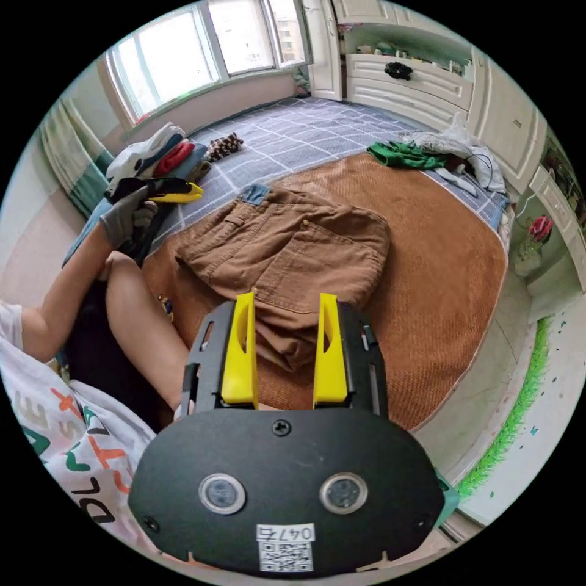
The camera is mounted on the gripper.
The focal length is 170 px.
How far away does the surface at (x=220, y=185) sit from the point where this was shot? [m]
Roughly 0.499 m

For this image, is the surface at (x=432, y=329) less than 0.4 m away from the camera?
Yes

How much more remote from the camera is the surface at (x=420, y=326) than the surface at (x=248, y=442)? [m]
Roughly 0.216 m

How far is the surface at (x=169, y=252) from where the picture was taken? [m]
Roughly 0.386 m

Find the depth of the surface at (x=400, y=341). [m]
Roughly 0.249 m

